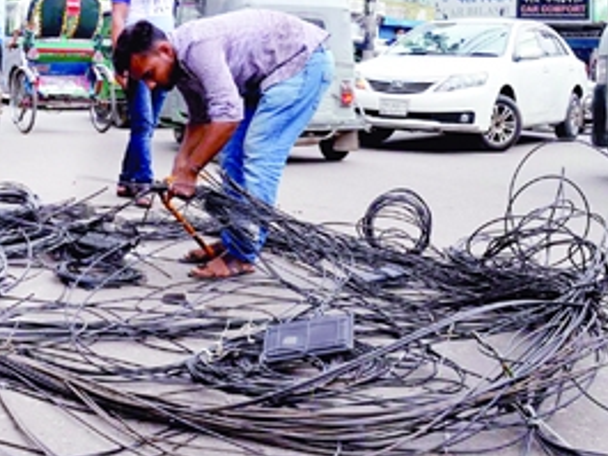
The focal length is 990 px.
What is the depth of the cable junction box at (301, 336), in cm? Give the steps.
Edges: (262, 343), (353, 329)
True size: about 26.2 cm
Size in pixels = sqrt((353 - 262)^2 + (343 - 329)^2) = 92 px
Distance = focal length * true size / size in pixels = 990 * 26.2 / 92 = 281.9 cm
